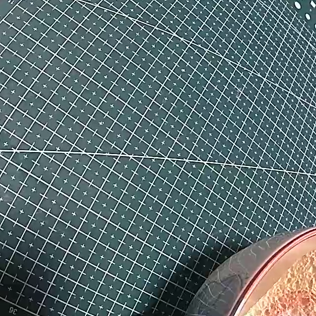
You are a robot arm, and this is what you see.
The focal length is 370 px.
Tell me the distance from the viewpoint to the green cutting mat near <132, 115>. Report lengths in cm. 16.8
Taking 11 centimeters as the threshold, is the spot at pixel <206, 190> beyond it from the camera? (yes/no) yes
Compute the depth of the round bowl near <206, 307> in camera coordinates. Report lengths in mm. 118
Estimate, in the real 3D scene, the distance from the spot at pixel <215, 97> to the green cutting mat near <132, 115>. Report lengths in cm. 4.9
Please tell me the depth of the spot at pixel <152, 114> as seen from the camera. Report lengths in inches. 6.8
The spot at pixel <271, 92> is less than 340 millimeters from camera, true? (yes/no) yes
